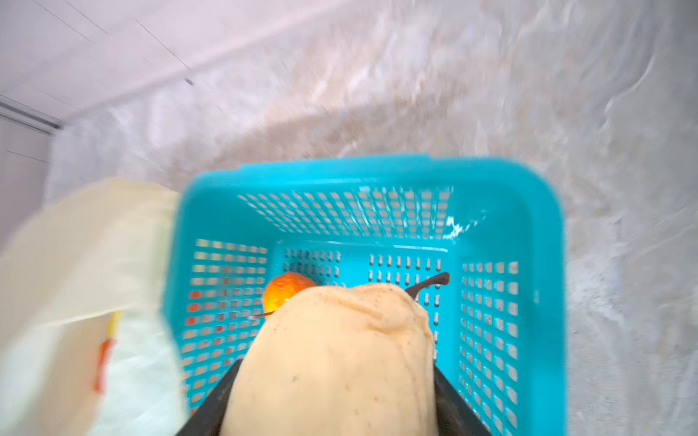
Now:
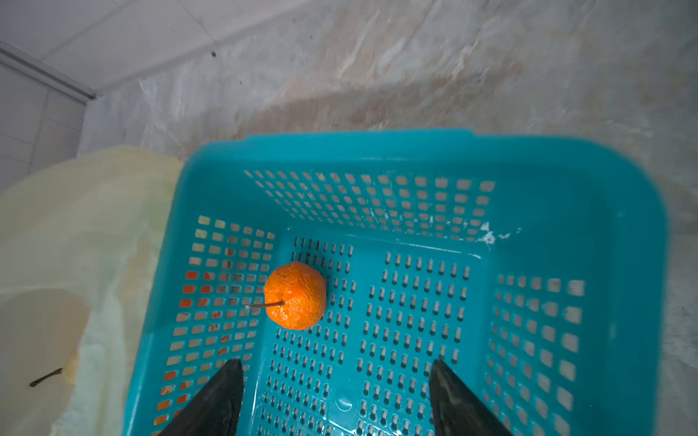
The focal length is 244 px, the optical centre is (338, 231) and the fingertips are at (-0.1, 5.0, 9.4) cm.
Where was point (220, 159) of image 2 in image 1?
[216, 187]
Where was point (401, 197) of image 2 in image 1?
[378, 207]
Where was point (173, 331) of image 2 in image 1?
[182, 348]
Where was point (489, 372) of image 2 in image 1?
[463, 346]
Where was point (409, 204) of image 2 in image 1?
[385, 213]
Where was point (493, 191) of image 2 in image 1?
[449, 198]
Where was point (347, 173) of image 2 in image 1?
[331, 191]
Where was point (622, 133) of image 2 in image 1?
[545, 141]
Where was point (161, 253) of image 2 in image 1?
[168, 275]
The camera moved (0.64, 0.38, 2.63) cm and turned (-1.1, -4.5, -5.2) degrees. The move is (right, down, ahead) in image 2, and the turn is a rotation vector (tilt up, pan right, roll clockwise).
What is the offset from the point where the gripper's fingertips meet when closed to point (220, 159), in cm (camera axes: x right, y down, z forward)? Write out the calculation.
In image 1: (216, 187)
Lens distortion: small
With the camera's turn undone = (216, 187) rotated by (1.1, 4.5, 5.2) degrees = (243, 174)
Disparity in x = 243 − 220 = 23 px
Pixels from centre = 243 − 338 = -95 px
Depth = (focal length × move right − pixels from centre × move ahead) ÷ disparity = (244 × 0.64 − (-95) × 2.63) ÷ 23 = (156.16 − (-249.85)) ÷ 23 = 406.01 ÷ 23 = 17.7 cm
Right of the camera ≈ -8.5 cm
Down from the camera ≈ -4.9 cm
Offset = (right, down, depth) − fingertips = (-8.5, -4.9, 17.7) − (-0.1, 5.0, 9.4) = (-8.4, -9.9, 8.3) cm
Between the fingers? no
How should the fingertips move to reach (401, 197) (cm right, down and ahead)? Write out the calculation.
In image 1: (378, 207)
Lens distortion: small
With the camera's turn undone = (378, 207) rotated by (1.1, 4.5, 5.2) degrees = (400, 207)
Disparity in y = 207 − 197 = 10 px
Pixels from centre = 207 − 231 = -24 px
Depth = (focal length × move down − pixels from centre × move ahead) ÷ disparity = (244 × 0.38 − (-24) × 2.63) ÷ 10 = (92.72 − (-63.12)) ÷ 10 = 155.84 ÷ 10 = 15.6 cm
Right of the camera ≈ 4.1 cm
Down from the camera ≈ -2.0 cm
Offset = (right, down, depth) − fingertips = (4.1, -2.0, 15.6) − (-0.1, 5.0, 9.4) = (4.2, -7.0, 6.2) cm
Between the fingers? no
